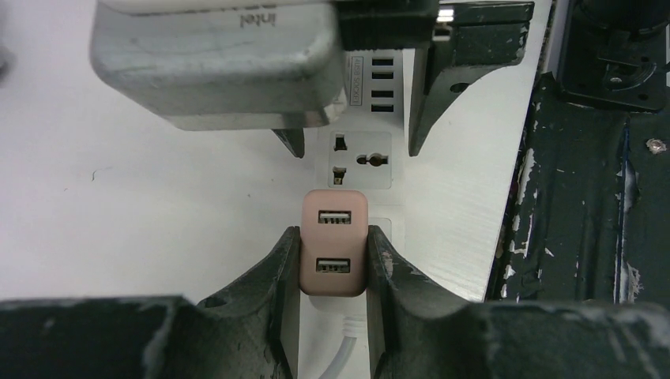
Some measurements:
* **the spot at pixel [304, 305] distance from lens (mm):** 212
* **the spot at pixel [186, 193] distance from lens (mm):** 260
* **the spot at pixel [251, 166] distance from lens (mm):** 265
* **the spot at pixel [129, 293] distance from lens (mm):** 227
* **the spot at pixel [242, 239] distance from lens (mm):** 237
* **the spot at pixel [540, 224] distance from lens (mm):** 220
